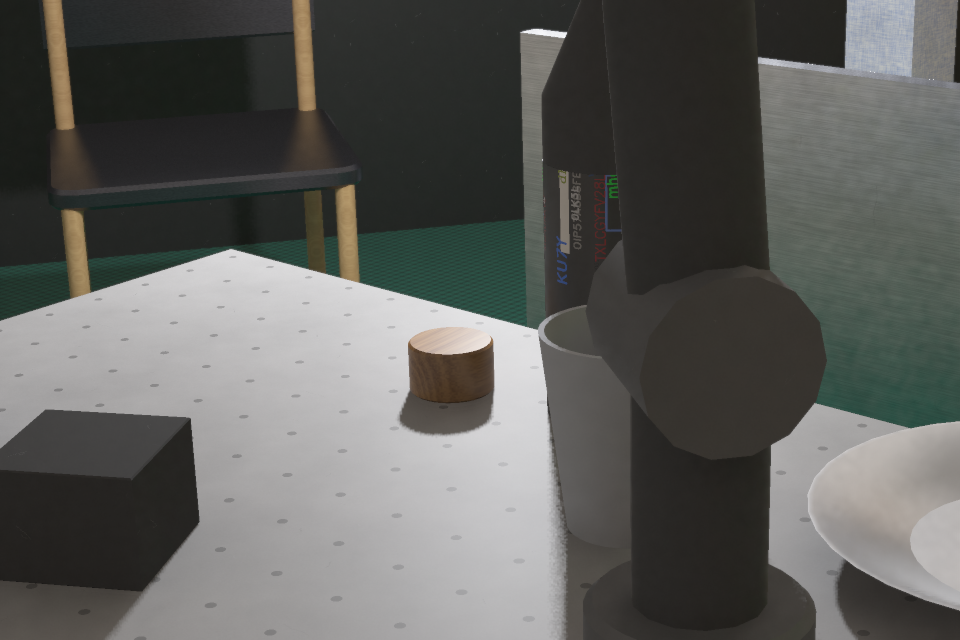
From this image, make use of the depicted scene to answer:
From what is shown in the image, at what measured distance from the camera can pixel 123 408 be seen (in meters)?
1.098

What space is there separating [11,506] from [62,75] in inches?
81.54

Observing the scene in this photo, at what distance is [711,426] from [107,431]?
0.339 metres

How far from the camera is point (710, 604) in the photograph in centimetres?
74.8

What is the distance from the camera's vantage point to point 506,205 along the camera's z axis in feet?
13.005

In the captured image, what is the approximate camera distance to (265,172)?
8.481 feet

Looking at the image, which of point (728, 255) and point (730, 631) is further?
point (730, 631)

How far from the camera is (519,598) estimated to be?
85.7 centimetres

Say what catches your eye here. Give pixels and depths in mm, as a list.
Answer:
- box [95, 498]: 862 mm

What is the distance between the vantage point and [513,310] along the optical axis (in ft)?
11.192

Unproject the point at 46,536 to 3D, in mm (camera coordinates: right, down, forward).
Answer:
(-205, 102, 875)

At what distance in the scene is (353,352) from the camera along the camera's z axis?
117.8cm

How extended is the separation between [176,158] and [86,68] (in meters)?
1.090

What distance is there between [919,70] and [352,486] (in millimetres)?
2399

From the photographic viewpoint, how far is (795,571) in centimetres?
87.4

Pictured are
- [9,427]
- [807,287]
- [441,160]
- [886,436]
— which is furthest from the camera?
[441,160]

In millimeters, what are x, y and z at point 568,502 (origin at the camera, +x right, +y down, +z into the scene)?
(44, 90, 913)

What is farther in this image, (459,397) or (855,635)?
(459,397)
